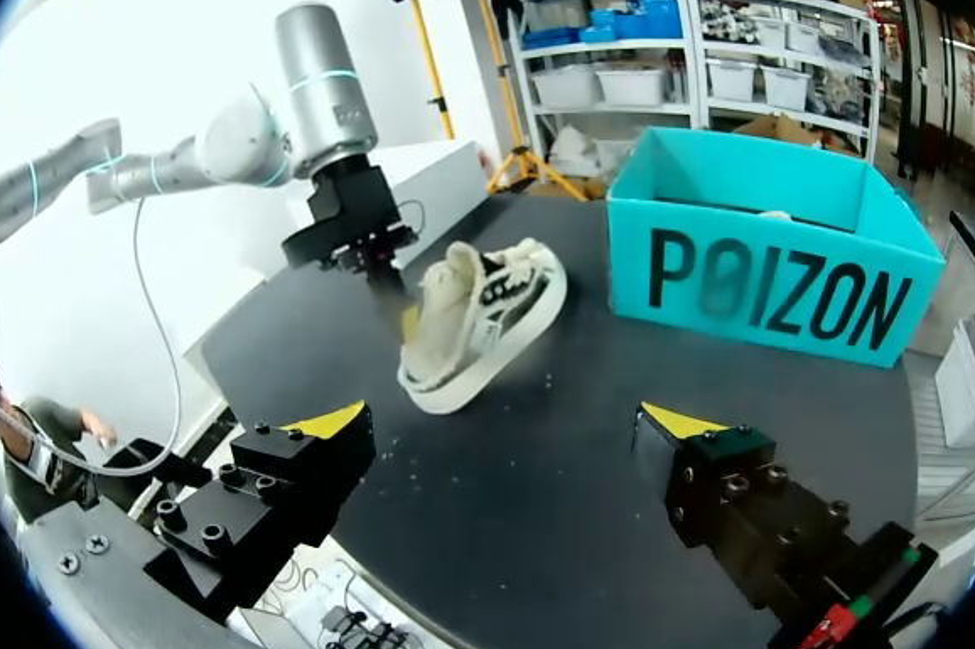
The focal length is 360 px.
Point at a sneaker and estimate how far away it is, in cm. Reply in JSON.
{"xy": [488, 304], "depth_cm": 36.7}
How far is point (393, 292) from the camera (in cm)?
34.3
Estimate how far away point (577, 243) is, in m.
0.56
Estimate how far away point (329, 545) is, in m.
0.82
